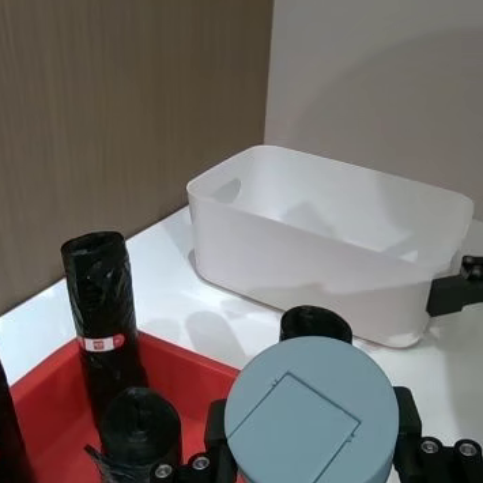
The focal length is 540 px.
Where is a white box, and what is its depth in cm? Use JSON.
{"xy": [294, 229], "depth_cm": 53.0}
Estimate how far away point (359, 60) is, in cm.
83.6
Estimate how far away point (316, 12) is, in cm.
83.9
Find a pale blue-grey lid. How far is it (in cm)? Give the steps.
Pixel: (312, 412)
Endpoints: (225, 423), (396, 423)
Apparent size = 396 − 225 = 171 px
Actual size ≈ 5.1 cm
Depth = focal length × actual size ÷ apparent size = 540 × 5.1 ÷ 171 = 16.1 cm
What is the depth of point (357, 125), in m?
0.88
